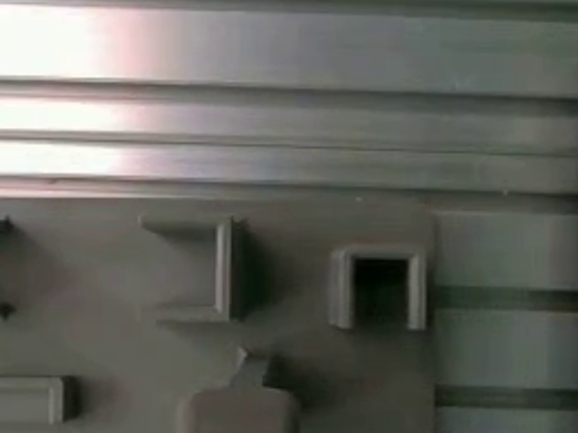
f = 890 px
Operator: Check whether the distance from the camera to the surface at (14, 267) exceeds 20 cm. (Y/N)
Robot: Y
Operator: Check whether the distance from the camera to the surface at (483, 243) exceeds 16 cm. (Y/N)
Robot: Y
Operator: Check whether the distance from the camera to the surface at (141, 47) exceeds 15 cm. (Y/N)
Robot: Y
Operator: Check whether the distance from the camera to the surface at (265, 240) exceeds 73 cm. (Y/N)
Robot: N
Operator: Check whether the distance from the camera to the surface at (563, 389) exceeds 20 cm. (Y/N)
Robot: Y
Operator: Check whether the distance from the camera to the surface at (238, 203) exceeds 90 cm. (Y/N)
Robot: N
